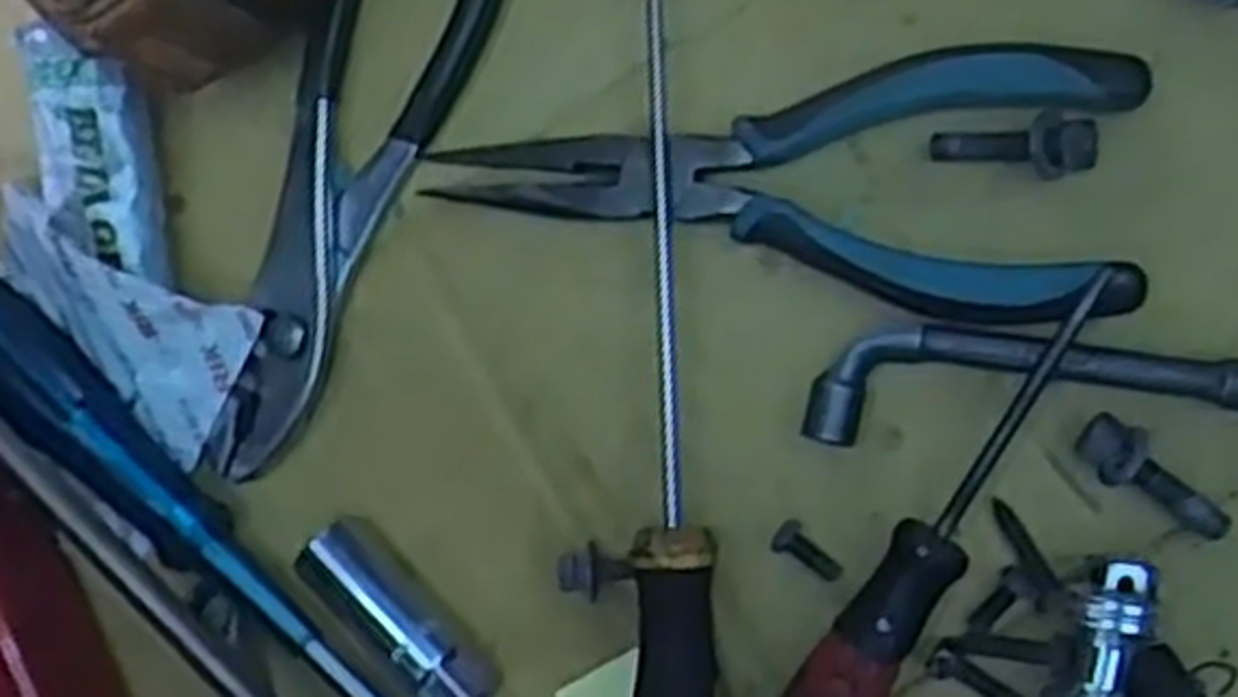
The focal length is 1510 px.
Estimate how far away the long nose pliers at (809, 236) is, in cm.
40.0
